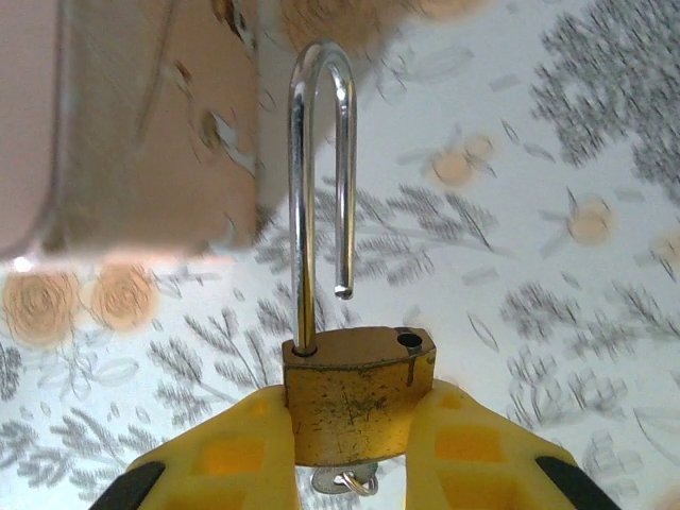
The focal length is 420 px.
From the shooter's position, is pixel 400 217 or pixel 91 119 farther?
pixel 400 217

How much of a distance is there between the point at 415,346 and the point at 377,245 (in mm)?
66

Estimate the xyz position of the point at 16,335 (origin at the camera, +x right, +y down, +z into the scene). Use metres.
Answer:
(-0.144, 0.036, 0.181)

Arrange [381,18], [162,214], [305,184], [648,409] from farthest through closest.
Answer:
[381,18]
[648,409]
[162,214]
[305,184]

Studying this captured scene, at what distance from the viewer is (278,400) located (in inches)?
3.34

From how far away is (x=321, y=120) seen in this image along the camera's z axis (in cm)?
15.5

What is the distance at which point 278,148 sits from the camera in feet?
0.518

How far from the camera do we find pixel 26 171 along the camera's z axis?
76 mm

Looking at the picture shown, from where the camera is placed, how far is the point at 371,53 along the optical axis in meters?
0.152

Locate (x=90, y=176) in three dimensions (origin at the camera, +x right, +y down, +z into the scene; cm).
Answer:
(-4.9, -1.5, 8.0)

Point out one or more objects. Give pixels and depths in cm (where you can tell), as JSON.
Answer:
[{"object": "brass padlock", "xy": [356, 388], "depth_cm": 8.1}, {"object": "key", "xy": [346, 481], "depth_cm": 9.7}, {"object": "shackle", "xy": [319, 181]}]

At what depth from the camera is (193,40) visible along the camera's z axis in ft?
0.375

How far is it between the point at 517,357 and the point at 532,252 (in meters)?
0.035

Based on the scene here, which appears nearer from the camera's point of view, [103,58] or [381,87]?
[103,58]

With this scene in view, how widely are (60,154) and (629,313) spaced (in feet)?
0.519

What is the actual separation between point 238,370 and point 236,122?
0.298ft

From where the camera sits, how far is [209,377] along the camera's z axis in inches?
6.32

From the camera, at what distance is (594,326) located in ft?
0.435
